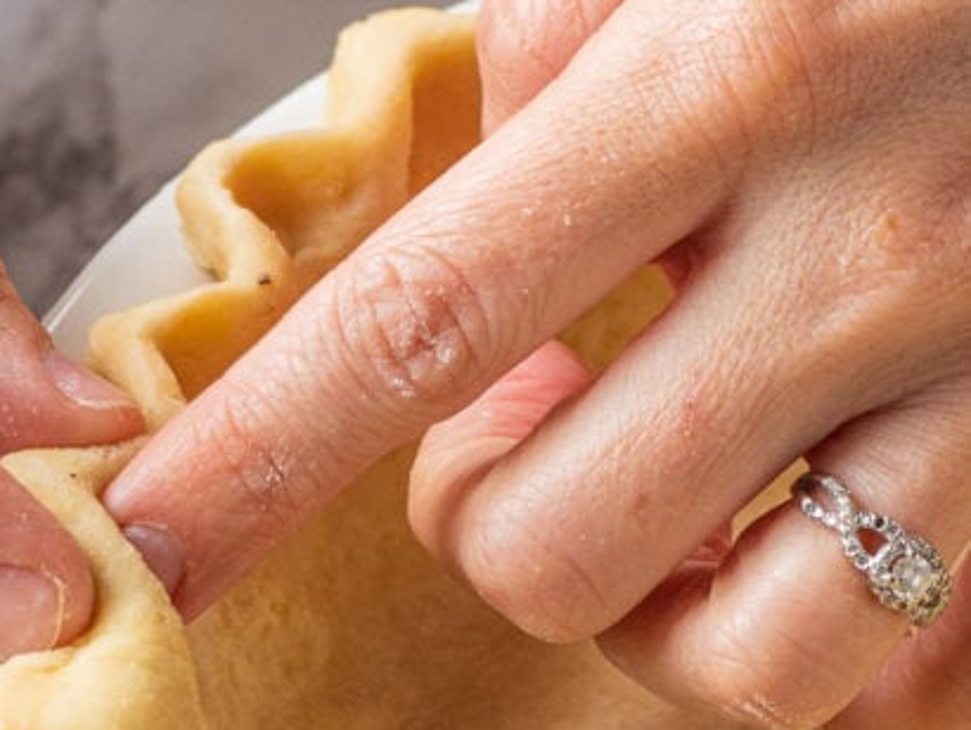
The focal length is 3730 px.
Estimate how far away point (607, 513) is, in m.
0.359
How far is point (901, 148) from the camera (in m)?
0.352
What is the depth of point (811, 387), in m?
0.353
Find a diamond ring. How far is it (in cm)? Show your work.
Location: (882, 551)
Endpoints: (799, 477), (943, 610)
Apparent size = sqrt((943 - 799)**2 + (610 - 477)**2) = 196 px
Real size ~ 1.9 cm
Distance from the camera = focal length * real size / apparent size = 3730 * 1.9 / 196 = 36.2 cm
